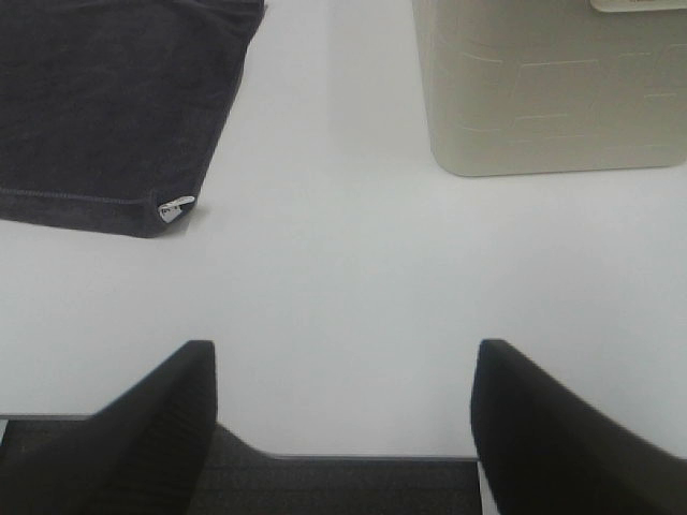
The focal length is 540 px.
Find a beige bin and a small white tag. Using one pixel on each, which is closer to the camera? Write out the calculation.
Beige bin: at (540, 85), depth ≈ 35.1 cm
Small white tag: at (170, 209), depth ≈ 44.5 cm
Comparison: 35.1 < 44.5
Answer: beige bin
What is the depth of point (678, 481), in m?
0.068
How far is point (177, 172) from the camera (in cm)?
47.7
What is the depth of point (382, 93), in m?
0.517
